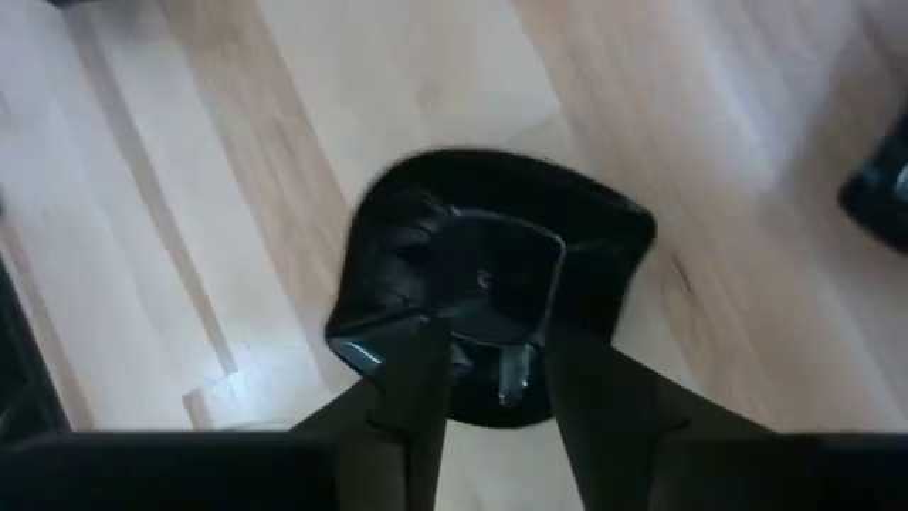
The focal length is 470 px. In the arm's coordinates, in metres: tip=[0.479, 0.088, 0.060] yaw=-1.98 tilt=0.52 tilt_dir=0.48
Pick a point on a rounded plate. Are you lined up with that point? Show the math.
Rounded plate: pixel (488, 307)
Going straight down, the gripper lands at: (526, 321)
Gap right in the image ≈ -0.010 m
Gap up in the image ≈ 0.003 m
Image right, in the arm's axes = (cos(yaw), sin(yaw)) = (cos(-1.98), sin(-1.98)) = (-0.398, -0.917)
Image up, in the arm's axes = (-sin(yaw), cos(yaw)) = (0.917, -0.398)
Move = gap right × image right + gap up × image up = -0.010 × (-0.398, -0.917) + 0.003 × (0.917, -0.398) = (0.007, 0.008) m
Target = tip + move = (0.479, 0.088) + (0.007, 0.008) = (0.486, 0.096) m
Length of the move = √(0.007² + 0.008²) = 0.011 m
Lined up (within 0.02 m)? 0.011 < 0.02, so yes
